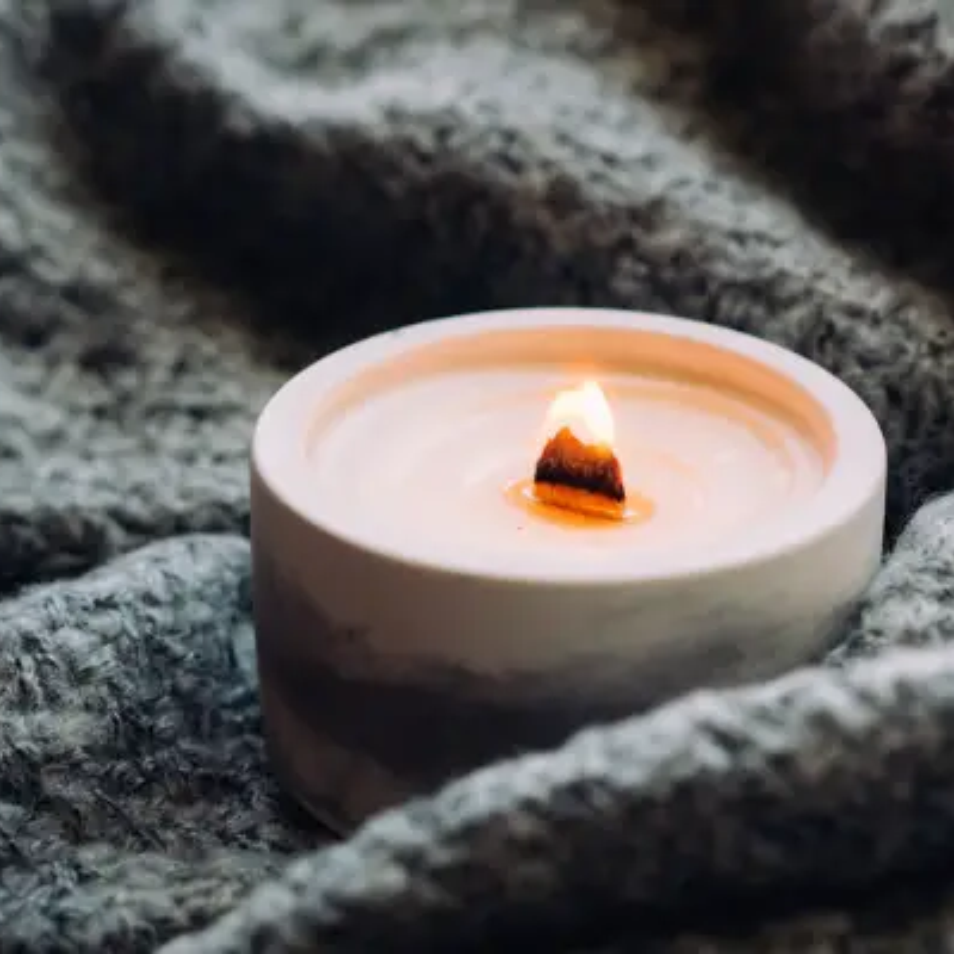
Q1. How long is the round candle container, measured along its longest visible side, in centimeters? A rough figure will do.
A1. 10

Q2. How long is the burning wick at (580,456), measured along its longest visible side, in centimeters? A rough figure will do.
A2. 2

Q3. Where along the depth axis is the round candle container, counting from the camera, in centimeters? A rough figure will do.
A3. 40

